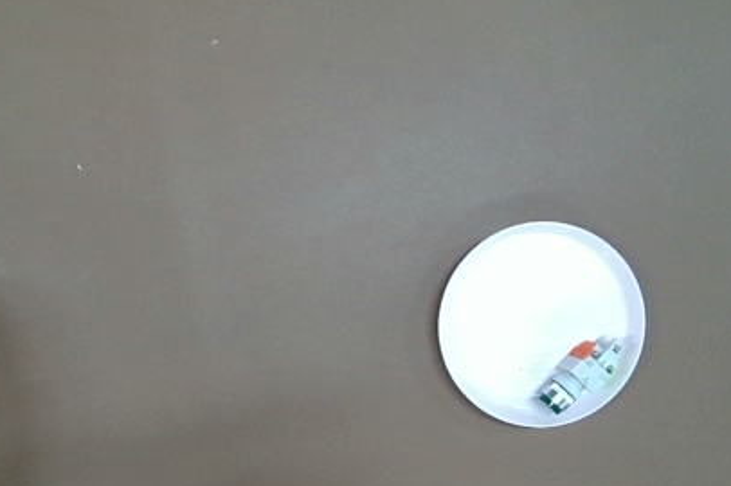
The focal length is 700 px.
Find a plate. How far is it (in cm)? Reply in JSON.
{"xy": [539, 290], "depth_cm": 63.5}
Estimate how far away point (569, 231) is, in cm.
62.5
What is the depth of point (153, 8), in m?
0.625
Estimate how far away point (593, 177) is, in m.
0.628
